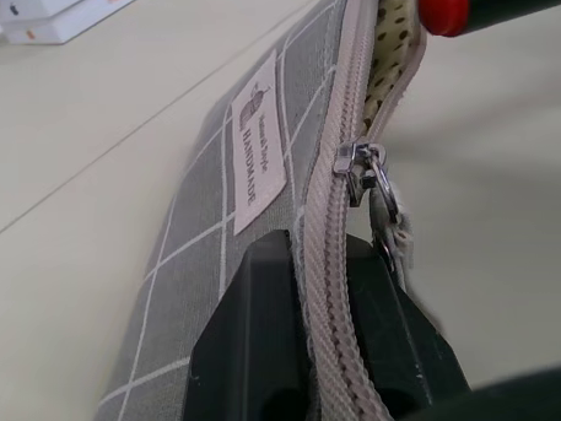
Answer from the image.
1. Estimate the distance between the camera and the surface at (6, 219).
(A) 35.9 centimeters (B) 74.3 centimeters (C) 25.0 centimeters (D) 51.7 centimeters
(C)
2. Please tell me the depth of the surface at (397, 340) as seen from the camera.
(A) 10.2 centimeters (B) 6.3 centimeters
(B)
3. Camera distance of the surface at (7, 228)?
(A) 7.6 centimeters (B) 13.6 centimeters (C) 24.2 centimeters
(C)
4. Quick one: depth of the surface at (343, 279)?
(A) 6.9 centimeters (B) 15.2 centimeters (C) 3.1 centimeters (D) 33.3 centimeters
(A)
